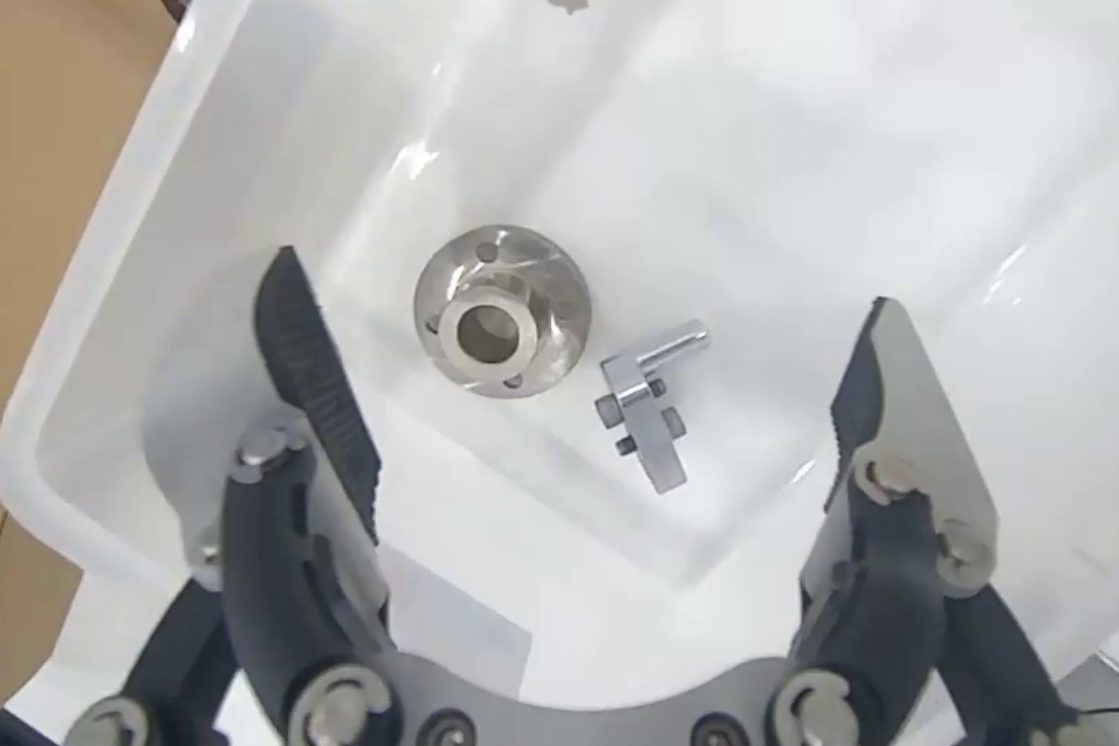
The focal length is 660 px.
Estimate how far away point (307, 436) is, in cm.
9.3
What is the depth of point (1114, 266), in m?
0.184
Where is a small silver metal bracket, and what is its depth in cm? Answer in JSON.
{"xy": [632, 376], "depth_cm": 20.0}
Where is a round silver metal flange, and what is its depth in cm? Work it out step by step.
Pixel: (503, 306)
Edges: (440, 249), (566, 375)
Size in pixels = √((566 - 440)² + (375 - 249)²) = 178 px
Physical size ≈ 5.2 cm
Distance from the camera = focal length × physical size / size in pixels = 660 × 5.2 / 178 = 19.3 cm
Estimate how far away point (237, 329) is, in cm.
9.8
